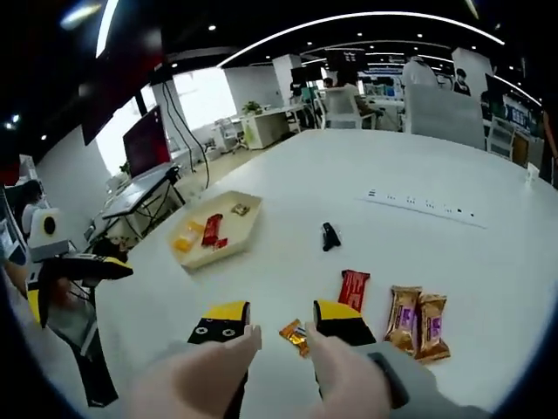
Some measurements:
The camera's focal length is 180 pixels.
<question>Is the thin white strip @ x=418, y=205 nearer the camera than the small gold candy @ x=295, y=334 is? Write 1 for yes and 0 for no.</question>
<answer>0</answer>
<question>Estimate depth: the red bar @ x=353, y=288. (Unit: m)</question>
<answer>Maybe 0.187m.</answer>
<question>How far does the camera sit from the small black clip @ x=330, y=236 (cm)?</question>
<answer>The small black clip @ x=330, y=236 sits about 27.1cm away.</answer>
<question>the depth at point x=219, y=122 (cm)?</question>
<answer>About 402.5cm from the camera.</answer>
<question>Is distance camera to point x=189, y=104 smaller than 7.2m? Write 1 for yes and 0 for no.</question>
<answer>1</answer>
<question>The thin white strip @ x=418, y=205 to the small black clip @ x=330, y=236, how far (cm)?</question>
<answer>~19.5cm</answer>
